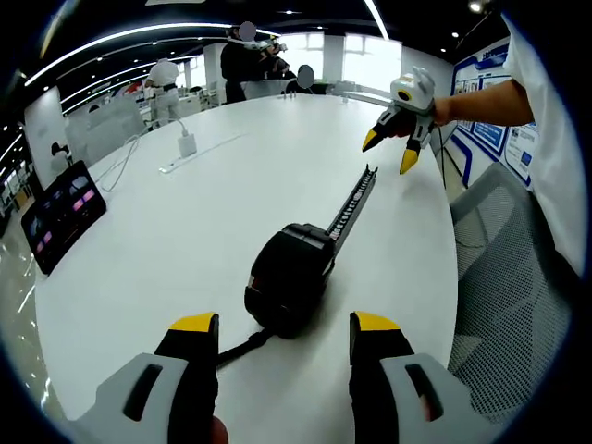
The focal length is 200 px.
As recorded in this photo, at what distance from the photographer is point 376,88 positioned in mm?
3793

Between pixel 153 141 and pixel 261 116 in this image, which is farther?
pixel 261 116

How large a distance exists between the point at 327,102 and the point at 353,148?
0.94 meters

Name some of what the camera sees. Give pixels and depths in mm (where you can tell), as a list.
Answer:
- cable (136, 141)
- black tape measure case (288, 276): 117 mm

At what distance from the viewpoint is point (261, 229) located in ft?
0.82

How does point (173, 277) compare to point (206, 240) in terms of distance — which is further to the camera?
point (206, 240)

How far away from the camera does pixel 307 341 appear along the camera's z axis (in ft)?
0.50

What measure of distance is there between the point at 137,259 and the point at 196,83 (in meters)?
6.63

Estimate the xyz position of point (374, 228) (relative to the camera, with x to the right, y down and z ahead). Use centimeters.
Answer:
(11.7, 0.6, 25.9)

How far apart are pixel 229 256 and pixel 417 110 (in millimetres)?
384

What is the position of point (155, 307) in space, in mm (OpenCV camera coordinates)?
(-146, 90, 160)

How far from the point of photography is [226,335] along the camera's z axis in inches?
5.99

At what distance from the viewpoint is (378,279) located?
19.9cm

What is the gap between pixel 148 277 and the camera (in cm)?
18.6

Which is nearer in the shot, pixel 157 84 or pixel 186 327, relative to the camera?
pixel 186 327

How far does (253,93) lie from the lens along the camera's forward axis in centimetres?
124.8

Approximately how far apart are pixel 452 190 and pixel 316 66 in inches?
187.13

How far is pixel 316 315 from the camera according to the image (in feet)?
0.56
